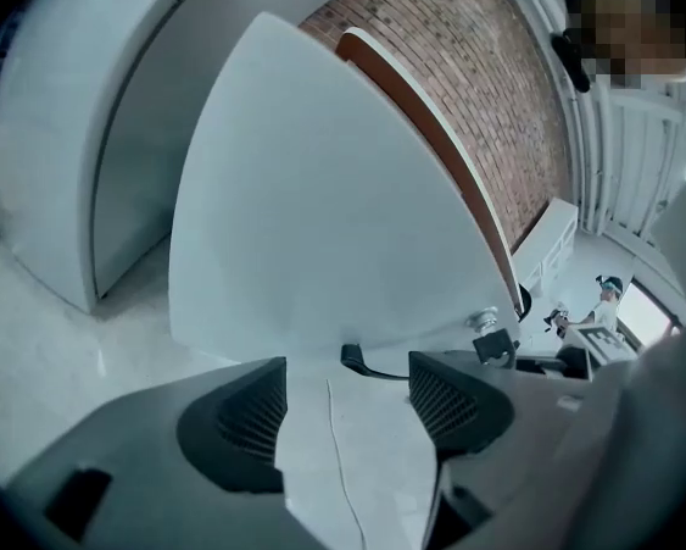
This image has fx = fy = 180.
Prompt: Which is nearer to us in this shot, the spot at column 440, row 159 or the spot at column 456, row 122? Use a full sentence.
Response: Depth-wise, of the spot at column 440, row 159 and the spot at column 456, row 122, the nearer is the spot at column 440, row 159.

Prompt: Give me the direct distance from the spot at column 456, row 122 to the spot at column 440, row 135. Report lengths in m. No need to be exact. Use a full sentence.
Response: The distance from the spot at column 456, row 122 to the spot at column 440, row 135 is 0.82 m.

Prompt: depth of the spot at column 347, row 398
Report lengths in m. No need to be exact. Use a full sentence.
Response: The spot at column 347, row 398 sits 0.60 m from the camera.

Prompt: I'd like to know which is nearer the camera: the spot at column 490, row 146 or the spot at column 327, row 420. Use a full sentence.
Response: Between the spot at column 490, row 146 and the spot at column 327, row 420, the one closer to the camera is the spot at column 327, row 420.

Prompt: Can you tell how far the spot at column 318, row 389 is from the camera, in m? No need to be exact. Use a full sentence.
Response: Along the camera's viewing axis, the spot at column 318, row 389 is 0.58 m out.

